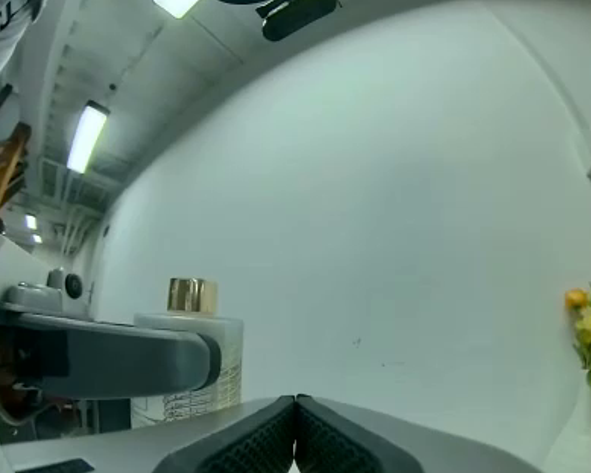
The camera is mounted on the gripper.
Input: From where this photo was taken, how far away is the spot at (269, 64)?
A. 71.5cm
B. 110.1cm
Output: B
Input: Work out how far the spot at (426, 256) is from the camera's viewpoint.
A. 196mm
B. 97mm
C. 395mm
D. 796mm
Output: C
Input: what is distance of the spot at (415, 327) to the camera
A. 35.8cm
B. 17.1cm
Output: A
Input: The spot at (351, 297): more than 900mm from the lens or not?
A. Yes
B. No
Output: B
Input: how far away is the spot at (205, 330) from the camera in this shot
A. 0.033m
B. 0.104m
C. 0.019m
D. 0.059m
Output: B
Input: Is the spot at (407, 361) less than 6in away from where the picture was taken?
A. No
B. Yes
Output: A
